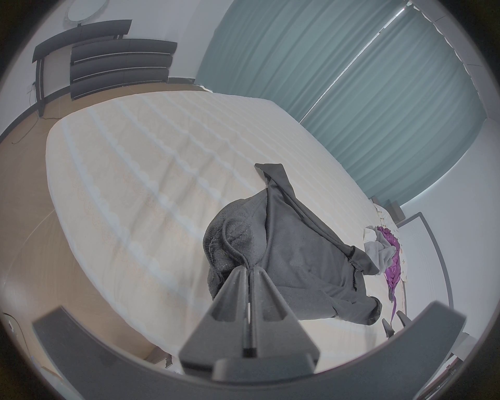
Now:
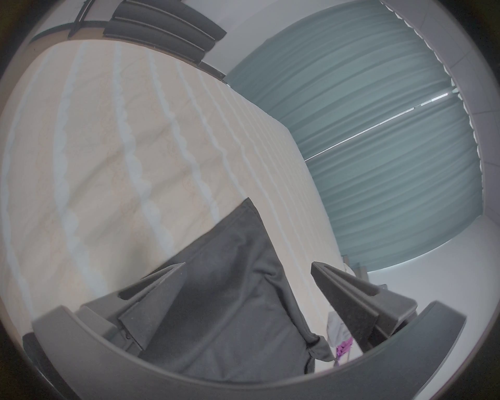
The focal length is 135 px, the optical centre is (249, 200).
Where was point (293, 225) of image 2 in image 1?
[300, 174]
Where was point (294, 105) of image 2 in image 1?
[269, 76]
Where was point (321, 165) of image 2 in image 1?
[317, 120]
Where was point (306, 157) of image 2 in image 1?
[300, 118]
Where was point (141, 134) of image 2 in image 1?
[177, 149]
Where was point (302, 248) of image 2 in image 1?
[315, 190]
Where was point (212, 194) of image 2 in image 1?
[231, 166]
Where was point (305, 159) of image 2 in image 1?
[300, 121]
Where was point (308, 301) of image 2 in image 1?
[335, 230]
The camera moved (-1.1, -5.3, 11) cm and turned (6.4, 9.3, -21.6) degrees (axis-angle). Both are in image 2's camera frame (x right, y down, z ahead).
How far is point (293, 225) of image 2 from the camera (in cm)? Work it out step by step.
In image 1: (300, 174)
Lens distortion: small
Corrected for the turn = (300, 174) rotated by (-6.4, -9.3, 21.6) degrees = (279, 205)
Disparity in y = 205 − 225 = -20 px
Pixels from centre = 205 − 200 = 5 px
Depth = (focal length × move down − pixels from centre × move ahead) ÷ disparity = (135 × (-5.3) − 5 × 11) ÷ (-20) = (-715.5 − 55) ÷ (-20) = -770.5 ÷ (-20) = 38.5 cm
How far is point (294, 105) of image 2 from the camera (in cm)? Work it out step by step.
In image 1: (269, 76)
Lens distortion: too large to triangulate
Depth ≈ 126.8 cm
